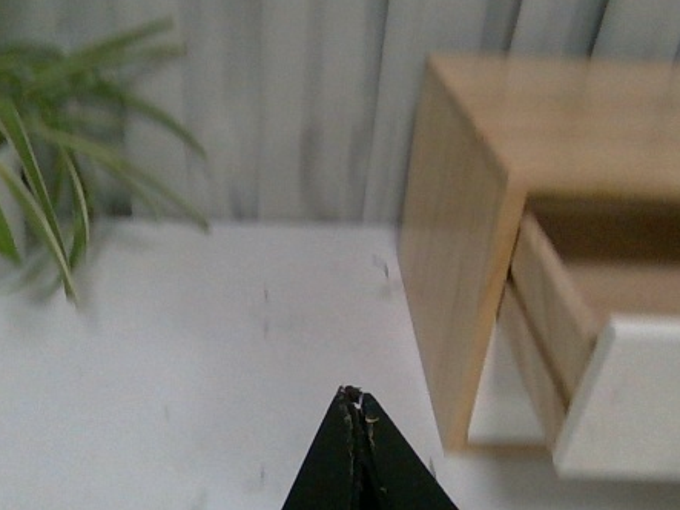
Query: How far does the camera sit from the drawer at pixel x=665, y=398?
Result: It's 0.247 m away.
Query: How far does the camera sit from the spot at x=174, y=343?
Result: It's 0.513 m away.
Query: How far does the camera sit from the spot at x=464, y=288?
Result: It's 0.392 m away.
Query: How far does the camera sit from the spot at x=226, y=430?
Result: It's 0.435 m away.
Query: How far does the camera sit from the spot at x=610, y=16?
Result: It's 0.563 m away.
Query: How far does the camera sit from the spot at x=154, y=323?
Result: It's 0.532 m away.
